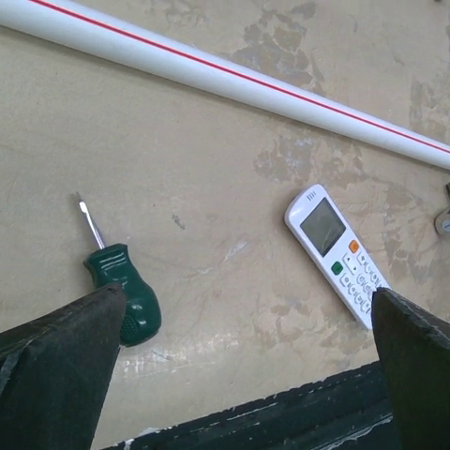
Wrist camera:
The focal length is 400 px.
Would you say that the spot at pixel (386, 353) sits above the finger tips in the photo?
no
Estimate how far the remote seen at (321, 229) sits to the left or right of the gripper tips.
5.0 cm to the right
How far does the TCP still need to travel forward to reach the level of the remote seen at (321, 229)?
approximately 13.9 cm
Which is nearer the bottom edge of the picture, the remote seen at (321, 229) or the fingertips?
the fingertips
